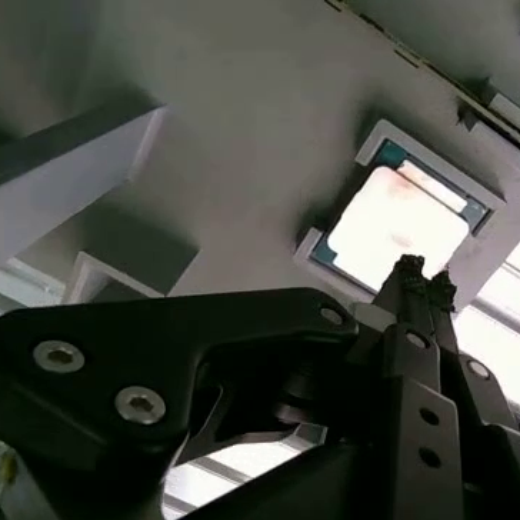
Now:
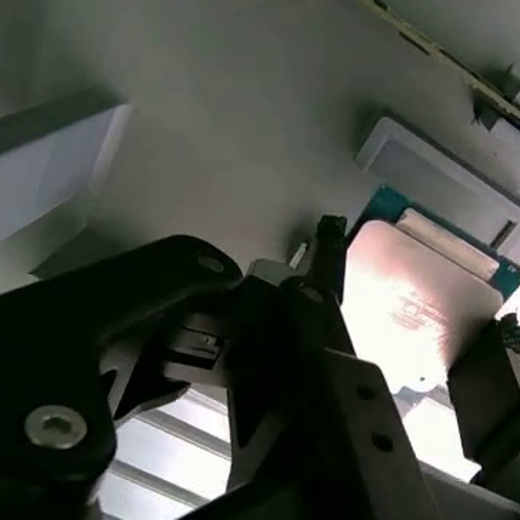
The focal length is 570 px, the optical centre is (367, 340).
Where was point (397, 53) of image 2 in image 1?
[392, 66]
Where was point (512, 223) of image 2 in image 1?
[490, 211]
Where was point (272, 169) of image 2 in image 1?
[285, 164]
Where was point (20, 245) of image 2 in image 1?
[66, 230]
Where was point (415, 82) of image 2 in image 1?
[407, 90]
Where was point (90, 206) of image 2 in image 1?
[128, 196]
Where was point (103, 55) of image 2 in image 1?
[144, 67]
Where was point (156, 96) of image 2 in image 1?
[188, 102]
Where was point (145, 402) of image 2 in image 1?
on the gripper
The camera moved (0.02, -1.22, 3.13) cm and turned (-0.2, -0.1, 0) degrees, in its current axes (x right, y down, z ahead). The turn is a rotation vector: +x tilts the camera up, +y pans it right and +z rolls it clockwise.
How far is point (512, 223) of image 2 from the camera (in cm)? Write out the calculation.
Same point in image 1: (490, 211)
Lens distortion: small
With the camera's turn undone = (490, 211) rotated by (0.2, 0.1, 0) degrees = (491, 209)
Disparity in x = 491 - 512 = -21 px
Pixels from centre = 491 - 367 = 124 px
Depth = (focal length * move right - pixels from centre * move ahead) / disparity = (570 * 0.02 - 124 * 3.13) / (-21) = (11.4 - 388.12) / (-21) = -376.72 / (-21) = 17.9 cm
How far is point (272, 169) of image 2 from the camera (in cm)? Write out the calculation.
Same point in image 1: (285, 164)
Lens distortion: small
With the camera's turn undone = (285, 164) rotated by (0.2, 0.1, 0) degrees = (286, 162)
Disparity in x = 286 - 272 = 14 px
Pixels from centre = 286 - 367 = -81 px
Depth = (focal length * move right - pixels from centre * move ahead) / disparity = (570 * 0.02 - (-81) * 3.13) / 14 = (11.4 - (-253.53)) / 14 = 264.93 / 14 = 18.9 cm
